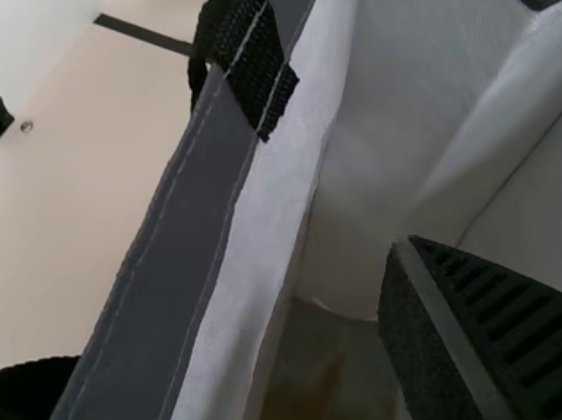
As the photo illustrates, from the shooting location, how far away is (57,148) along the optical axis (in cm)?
58.5

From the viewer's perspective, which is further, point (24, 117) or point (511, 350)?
point (24, 117)

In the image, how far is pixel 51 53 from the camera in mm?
617

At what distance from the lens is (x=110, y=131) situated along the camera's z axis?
0.594m

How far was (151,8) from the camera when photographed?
2.211 ft

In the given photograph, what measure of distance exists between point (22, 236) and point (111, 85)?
198 millimetres

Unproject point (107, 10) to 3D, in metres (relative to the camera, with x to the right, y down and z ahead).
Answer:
(-0.212, -0.243, 0.671)

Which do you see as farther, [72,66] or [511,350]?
[72,66]

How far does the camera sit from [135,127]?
597 mm

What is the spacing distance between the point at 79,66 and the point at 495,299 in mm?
626

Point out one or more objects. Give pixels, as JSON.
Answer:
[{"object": "bag", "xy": [167, 250]}]

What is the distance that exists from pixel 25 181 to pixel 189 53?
233 mm

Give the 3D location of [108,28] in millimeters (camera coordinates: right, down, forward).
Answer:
(-206, -218, 659)

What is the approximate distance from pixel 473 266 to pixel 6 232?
53.2 centimetres

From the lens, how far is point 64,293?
51.4 centimetres

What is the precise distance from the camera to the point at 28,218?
0.547 metres

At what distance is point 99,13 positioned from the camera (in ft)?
2.189
